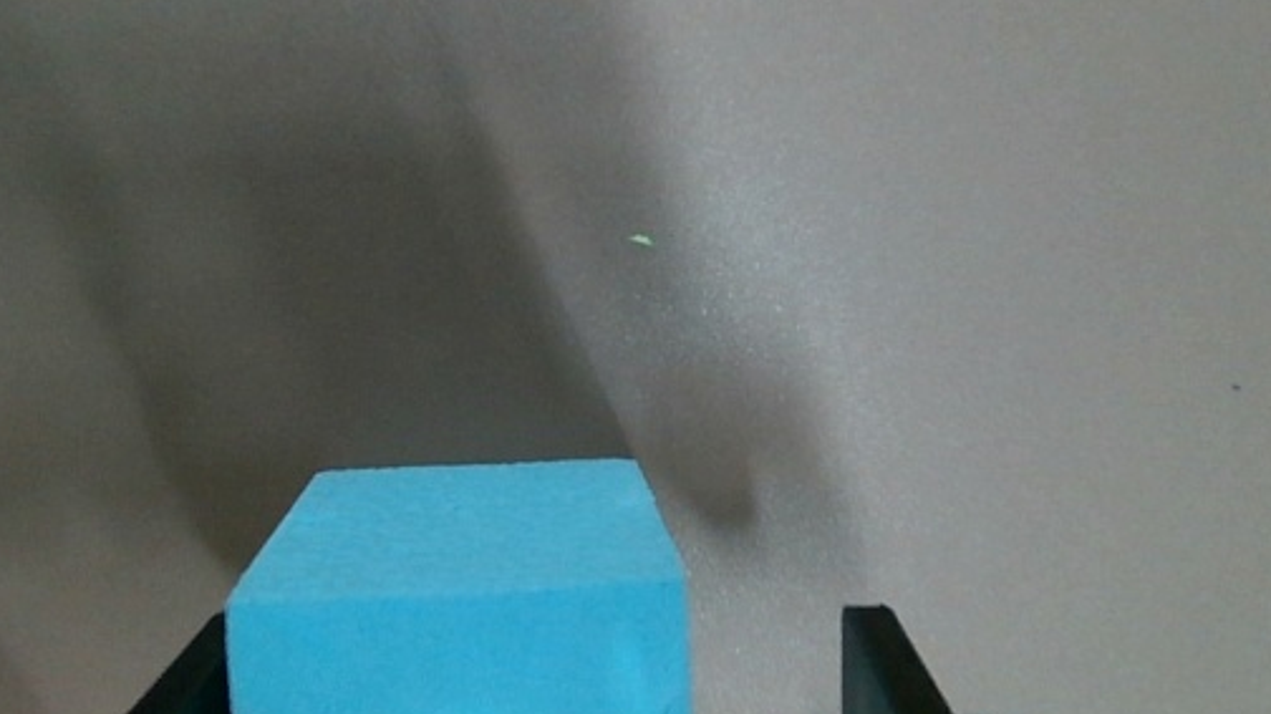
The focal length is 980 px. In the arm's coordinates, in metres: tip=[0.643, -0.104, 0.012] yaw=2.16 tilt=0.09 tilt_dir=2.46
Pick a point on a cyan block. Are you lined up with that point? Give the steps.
Cyan block: pixel (460, 669)
Spot straight below the gripper: (556, 624)
Error right in the image ≈ -0.013 m
Error up in the image ≈ 0.017 m, after correcting for the viewing angle (in raw pixels, the point is below the landing spot)
Image right, in the arm's axes = (cos(yaw), sin(yaw)) = (cos(2.16), sin(2.16)) = (-0.556, 0.831)
Image up, in the arm's axes = (-sin(yaw), cos(yaw)) = (-0.831, -0.556)
Move = error right × image right + error up × image up = -0.013 × (-0.556, 0.831) + 0.017 × (-0.831, -0.556) = (-0.007, -0.020) m
New position = tip + move = (0.643, -0.104) + (-0.007, -0.020) = (0.636, -0.124) m
Length of the move = √((-0.007)² + (-0.020)²) = 0.021 m
Lined up (within 0.02 m)? 0.021 ≥ 0.02, so no
